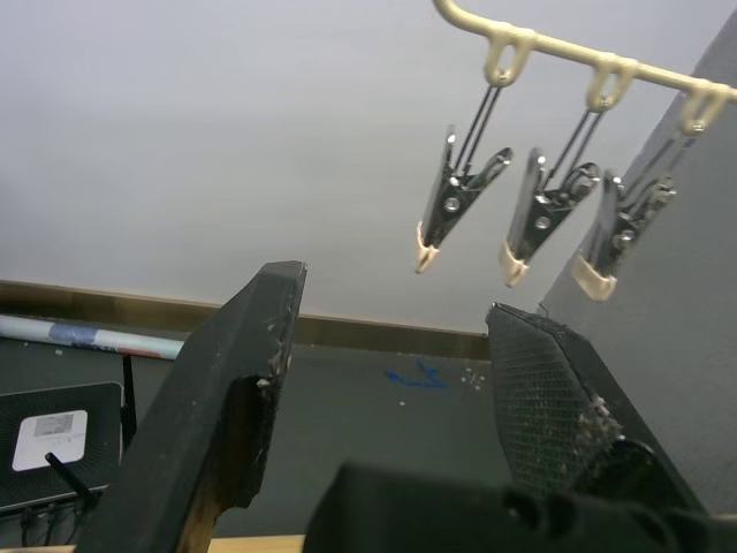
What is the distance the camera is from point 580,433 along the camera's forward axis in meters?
0.066

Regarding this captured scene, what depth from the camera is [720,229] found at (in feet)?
2.026

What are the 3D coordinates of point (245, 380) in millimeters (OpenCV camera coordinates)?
(-18, 14, 63)

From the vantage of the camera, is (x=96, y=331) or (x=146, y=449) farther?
(x=96, y=331)

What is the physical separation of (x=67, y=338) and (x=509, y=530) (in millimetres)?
892

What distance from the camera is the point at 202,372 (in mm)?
64

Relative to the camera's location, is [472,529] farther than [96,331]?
No

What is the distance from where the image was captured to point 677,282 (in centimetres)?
68.4

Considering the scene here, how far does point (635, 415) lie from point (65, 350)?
2.942 ft

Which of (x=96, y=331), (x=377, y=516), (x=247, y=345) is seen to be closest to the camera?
(x=377, y=516)

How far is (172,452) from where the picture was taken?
0.190 feet

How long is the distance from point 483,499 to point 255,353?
1.46 inches

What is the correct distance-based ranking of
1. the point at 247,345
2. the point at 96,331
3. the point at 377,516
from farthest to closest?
1. the point at 96,331
2. the point at 247,345
3. the point at 377,516

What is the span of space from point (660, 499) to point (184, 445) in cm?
6.3

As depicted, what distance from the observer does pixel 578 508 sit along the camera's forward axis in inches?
1.74

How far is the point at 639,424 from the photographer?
2.46 inches

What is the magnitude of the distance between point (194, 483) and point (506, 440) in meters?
0.056

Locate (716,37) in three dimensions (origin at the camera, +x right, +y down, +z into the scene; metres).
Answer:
(0.457, -0.323, 0.601)

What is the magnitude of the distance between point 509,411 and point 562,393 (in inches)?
0.67

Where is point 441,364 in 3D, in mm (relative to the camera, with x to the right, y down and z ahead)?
(128, 158, 849)

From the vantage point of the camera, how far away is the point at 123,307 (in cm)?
83.1

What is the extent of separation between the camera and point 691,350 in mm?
671

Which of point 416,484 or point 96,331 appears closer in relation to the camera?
point 416,484
